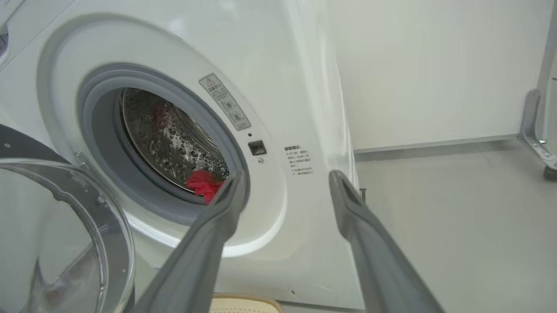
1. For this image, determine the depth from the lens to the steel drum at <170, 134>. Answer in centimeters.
61.1
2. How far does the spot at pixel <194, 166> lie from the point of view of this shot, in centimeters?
59.5
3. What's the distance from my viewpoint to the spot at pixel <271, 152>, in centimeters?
28.7
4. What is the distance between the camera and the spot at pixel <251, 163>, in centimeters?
31.0
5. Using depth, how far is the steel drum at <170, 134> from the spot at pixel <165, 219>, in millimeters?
253
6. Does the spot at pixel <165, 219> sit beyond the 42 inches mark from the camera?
No.
